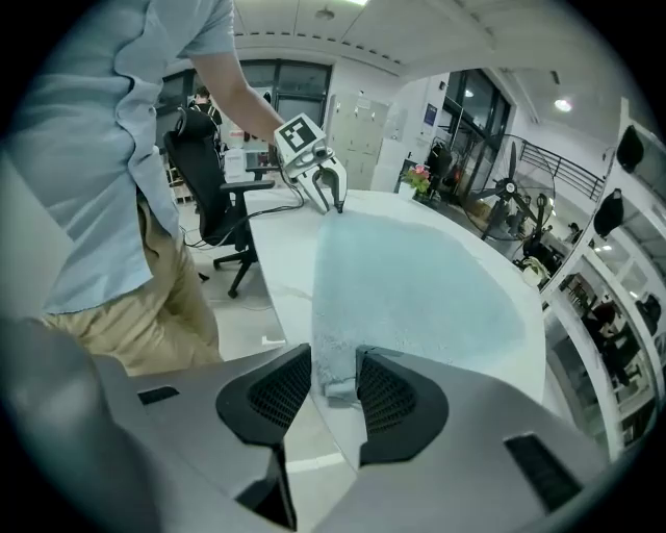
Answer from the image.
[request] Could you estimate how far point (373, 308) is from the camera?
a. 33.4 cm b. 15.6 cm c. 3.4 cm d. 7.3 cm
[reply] b
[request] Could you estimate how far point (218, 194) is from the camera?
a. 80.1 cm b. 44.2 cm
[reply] a
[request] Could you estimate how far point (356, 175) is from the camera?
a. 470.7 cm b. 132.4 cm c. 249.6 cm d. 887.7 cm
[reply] c
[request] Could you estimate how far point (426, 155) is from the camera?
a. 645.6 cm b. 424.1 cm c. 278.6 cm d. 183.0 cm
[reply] c
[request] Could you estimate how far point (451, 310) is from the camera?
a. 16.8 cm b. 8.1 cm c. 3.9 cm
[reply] a
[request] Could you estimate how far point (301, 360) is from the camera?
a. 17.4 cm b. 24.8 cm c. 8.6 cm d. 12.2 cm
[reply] c
